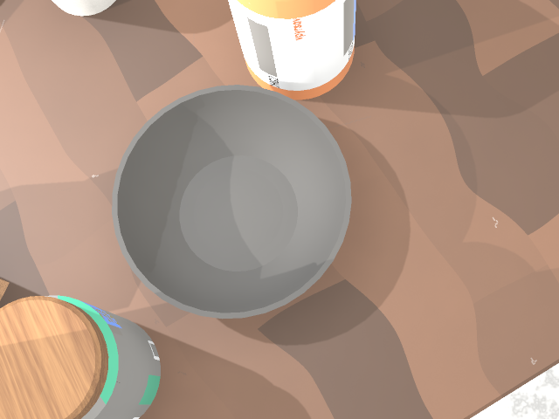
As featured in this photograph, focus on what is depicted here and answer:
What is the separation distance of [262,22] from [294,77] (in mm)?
64

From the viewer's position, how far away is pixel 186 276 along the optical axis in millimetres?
450

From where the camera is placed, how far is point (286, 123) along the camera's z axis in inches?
17.97

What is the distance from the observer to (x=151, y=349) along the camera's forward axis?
437 millimetres

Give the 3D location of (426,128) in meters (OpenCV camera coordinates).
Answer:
(0.087, -0.048, 0.475)

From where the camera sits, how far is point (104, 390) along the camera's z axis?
14.08 inches

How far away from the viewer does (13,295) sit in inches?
18.50

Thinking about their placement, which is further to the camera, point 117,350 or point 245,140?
point 245,140

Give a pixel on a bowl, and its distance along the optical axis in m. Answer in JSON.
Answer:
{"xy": [231, 202], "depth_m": 0.469}

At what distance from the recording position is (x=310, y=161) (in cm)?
45.7

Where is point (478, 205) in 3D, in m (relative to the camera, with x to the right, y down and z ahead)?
(0.114, -0.002, 0.462)

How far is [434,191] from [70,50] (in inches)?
9.47

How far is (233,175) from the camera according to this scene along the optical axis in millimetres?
473

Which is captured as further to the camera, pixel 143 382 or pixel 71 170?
pixel 71 170

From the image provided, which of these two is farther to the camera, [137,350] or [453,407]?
[453,407]

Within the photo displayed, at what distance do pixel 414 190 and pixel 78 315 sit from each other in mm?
210

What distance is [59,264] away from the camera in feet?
1.549

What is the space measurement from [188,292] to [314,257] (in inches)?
2.81
